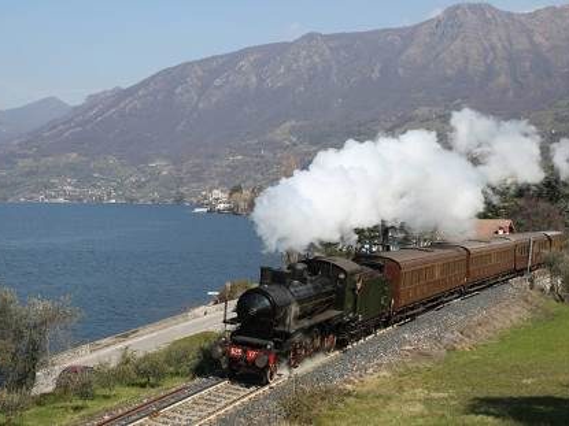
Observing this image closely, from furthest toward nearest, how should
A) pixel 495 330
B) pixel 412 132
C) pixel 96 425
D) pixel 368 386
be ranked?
pixel 412 132, pixel 495 330, pixel 368 386, pixel 96 425

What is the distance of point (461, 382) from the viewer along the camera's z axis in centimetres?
2523

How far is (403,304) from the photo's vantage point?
3456 cm

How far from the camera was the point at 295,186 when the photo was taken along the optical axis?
3334 cm

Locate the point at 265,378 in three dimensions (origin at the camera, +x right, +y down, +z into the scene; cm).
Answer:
(-62, 533, 2444)

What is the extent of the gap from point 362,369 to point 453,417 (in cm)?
658

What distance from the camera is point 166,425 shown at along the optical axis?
66.8 ft

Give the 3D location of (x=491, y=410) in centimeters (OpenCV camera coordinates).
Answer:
(572, 546, 2101)

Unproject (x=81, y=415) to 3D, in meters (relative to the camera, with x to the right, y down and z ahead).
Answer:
(-6.02, 6.02, 22.57)

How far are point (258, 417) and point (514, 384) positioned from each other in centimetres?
909

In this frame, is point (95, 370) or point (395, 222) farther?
point (395, 222)

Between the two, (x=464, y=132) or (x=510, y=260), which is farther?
(x=464, y=132)

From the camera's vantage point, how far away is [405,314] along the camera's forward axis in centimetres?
3606

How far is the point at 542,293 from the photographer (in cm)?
5173

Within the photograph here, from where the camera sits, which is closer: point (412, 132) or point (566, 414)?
point (566, 414)

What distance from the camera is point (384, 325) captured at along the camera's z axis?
3478cm

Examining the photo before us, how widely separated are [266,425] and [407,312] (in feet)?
57.4

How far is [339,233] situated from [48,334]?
13.7 metres

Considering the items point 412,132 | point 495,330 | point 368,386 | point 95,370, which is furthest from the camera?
point 412,132

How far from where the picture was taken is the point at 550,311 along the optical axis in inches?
1755

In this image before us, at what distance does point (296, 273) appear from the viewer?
87.8 ft

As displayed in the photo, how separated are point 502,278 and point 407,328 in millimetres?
20131

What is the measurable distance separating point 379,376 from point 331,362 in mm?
1874
